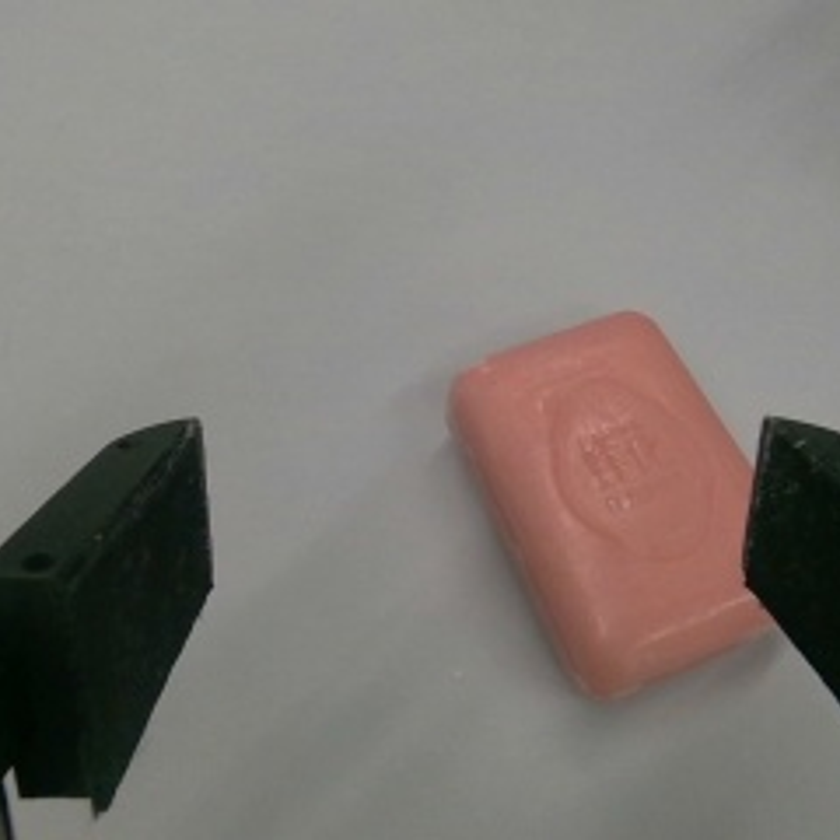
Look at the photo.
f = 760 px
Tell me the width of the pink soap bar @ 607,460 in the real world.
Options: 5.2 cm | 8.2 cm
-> 5.2 cm
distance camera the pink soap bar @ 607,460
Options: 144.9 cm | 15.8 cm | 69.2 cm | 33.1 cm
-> 15.8 cm
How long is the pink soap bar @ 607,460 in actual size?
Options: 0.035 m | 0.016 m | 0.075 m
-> 0.075 m
